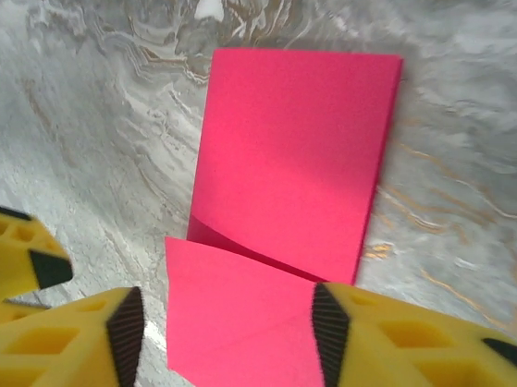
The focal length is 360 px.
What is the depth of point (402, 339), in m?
0.07
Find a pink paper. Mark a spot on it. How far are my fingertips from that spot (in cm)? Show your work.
Where the fingertips would meet: pixel (228, 302), depth ≈ 9.3 cm
Pink paper: pixel (295, 126), depth ≈ 16.5 cm
Ahead = object depth - fingertip depth = 16.5 - 9.3 = 7.2 cm
Right of the fingertips ≈ 3.2 cm
Down from the fingertips ≈ -5.4 cm
Straight-line distance = √(ahead² + right² + down²) = √(7.2² + 3.2² + (-5.4)²) = 9.6 cm
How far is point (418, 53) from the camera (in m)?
0.14
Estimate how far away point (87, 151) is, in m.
0.27
